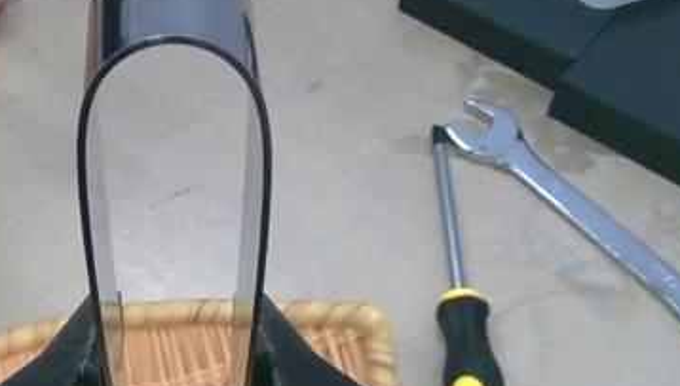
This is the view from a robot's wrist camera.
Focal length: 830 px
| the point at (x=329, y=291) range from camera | 36.2 cm |
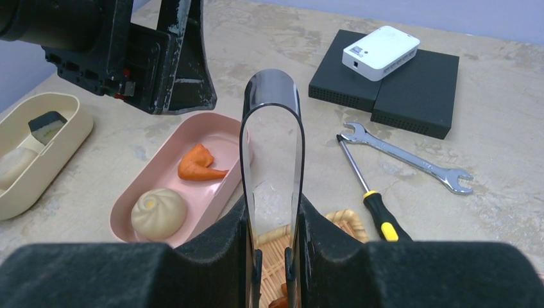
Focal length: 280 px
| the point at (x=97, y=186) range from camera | 36.7 cm |
